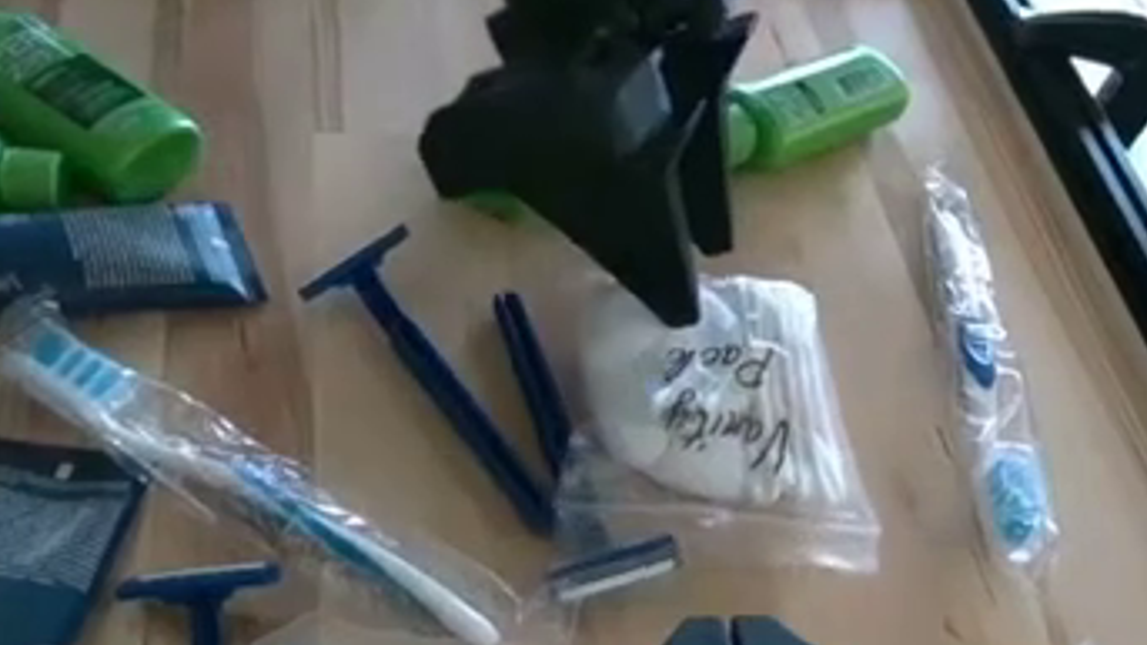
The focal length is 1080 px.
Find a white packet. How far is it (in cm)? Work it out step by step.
Position in the image: (710, 462)
Opposite edges: (714, 560), (734, 280)
Apparent span = sqrt((734 - 714)^2 + (560 - 280)^2) = 281 px
Physical span: about 9.4 cm
Depth = focal length * physical span / apparent span = 1080 * 9.4 / 281 = 36.1 cm
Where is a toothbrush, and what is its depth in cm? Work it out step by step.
Position in the image: (78, 382)
Opposite edges: (9, 338), (498, 640)
Apparent span = sqrt((498 - 9)^2 + (640 - 338)^2) = 575 px
Physical span: about 16.3 cm
Depth = focal length * physical span / apparent span = 1080 * 16.3 / 575 = 30.6 cm
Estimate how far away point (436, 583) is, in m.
0.30
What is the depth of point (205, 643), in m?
0.28
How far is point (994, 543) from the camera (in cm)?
35.3
